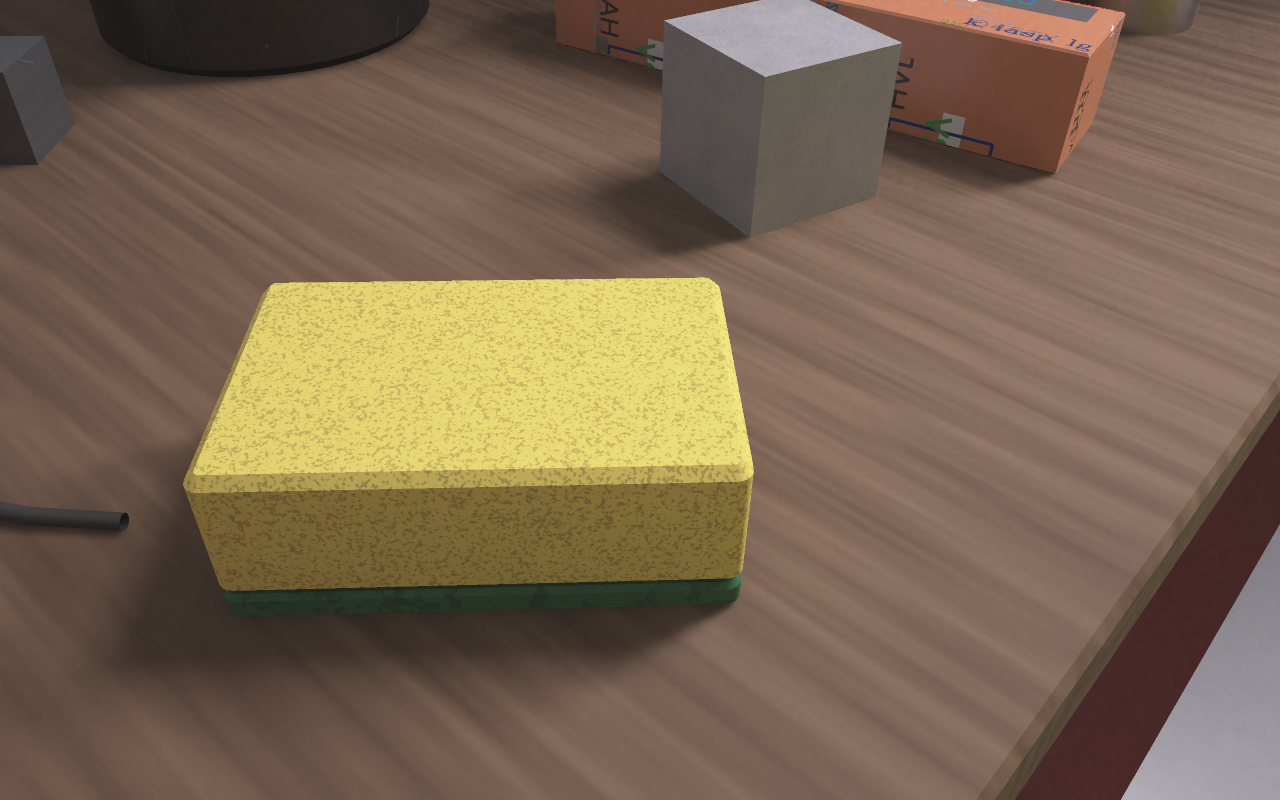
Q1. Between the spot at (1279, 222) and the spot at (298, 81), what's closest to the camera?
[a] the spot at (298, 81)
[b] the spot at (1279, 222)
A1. [b] the spot at (1279, 222)

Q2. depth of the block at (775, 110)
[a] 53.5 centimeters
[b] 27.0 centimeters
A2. [b] 27.0 centimeters

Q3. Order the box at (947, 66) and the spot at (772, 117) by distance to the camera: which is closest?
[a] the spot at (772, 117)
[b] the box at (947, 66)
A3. [a] the spot at (772, 117)

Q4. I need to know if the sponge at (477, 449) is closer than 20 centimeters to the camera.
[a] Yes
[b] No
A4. [a] Yes

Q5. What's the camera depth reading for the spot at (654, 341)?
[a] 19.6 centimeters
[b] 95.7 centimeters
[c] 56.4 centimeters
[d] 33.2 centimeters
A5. [a] 19.6 centimeters

